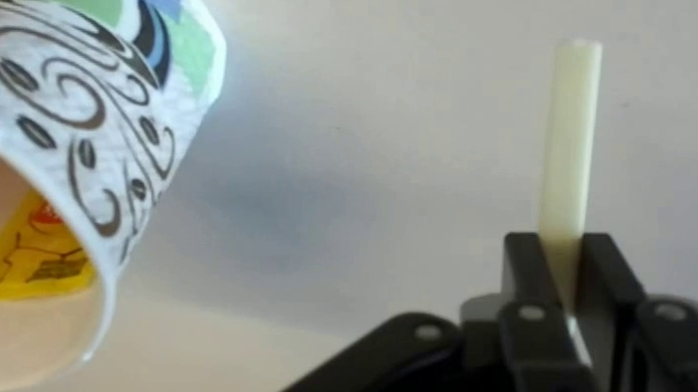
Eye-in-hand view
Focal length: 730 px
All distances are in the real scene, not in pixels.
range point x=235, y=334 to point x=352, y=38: 153 millimeters
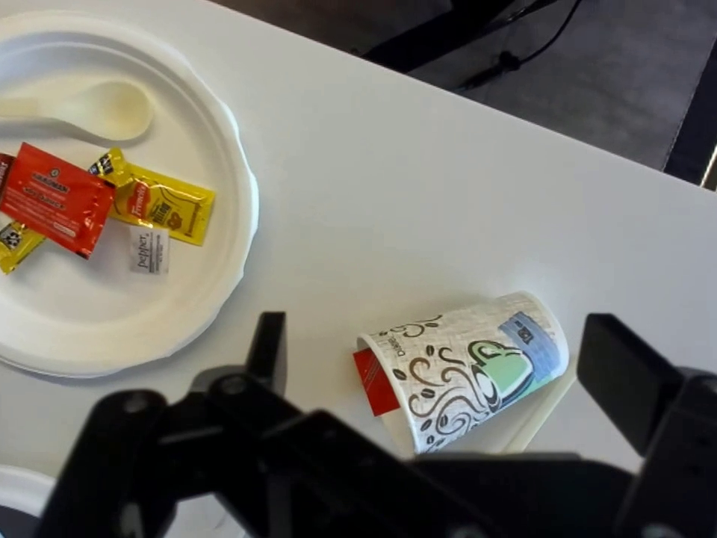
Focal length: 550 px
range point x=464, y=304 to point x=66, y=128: 294 millimeters
